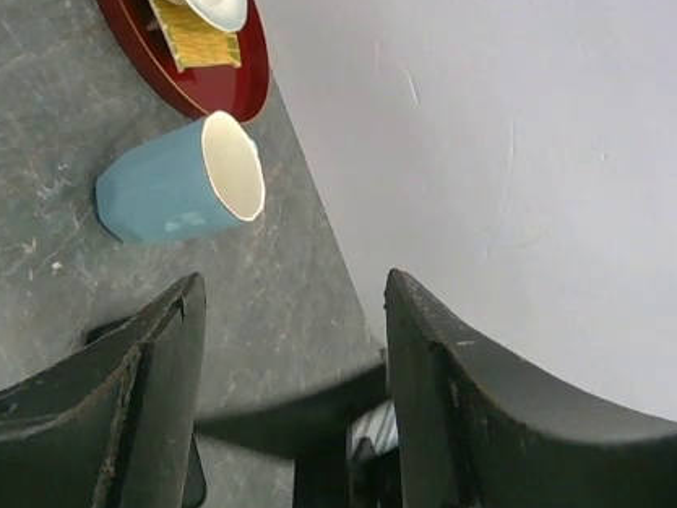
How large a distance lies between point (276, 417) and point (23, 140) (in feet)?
0.854

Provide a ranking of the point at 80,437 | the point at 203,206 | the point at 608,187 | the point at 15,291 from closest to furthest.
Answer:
the point at 80,437
the point at 15,291
the point at 203,206
the point at 608,187

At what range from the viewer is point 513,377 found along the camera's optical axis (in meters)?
0.088

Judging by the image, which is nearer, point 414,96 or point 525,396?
point 525,396

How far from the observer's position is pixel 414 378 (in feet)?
0.360

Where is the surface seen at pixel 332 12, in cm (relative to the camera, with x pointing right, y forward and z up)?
(-0.9, 84.5, 33.0)

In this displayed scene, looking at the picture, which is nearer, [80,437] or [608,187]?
[80,437]

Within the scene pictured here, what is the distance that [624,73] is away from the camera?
78.5 centimetres

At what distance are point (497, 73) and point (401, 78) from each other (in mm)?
125

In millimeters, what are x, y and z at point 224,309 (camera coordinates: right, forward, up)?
(-108, 602, -51)

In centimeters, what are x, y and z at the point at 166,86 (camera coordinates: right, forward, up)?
(-15.9, 56.9, 15.4)

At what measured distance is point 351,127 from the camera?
2.909 feet

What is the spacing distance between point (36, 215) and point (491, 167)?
0.613 m

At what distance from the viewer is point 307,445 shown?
1.162 feet

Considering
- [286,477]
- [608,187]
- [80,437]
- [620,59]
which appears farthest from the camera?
[608,187]

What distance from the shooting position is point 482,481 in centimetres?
7.2

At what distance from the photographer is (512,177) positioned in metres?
0.862

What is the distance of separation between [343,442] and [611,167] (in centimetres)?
63.1

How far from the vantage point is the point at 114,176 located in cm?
45.9

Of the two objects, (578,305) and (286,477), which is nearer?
(286,477)

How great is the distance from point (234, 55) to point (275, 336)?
30.6 centimetres

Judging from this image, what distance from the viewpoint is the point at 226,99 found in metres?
0.693

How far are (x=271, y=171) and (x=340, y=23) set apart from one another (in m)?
0.241
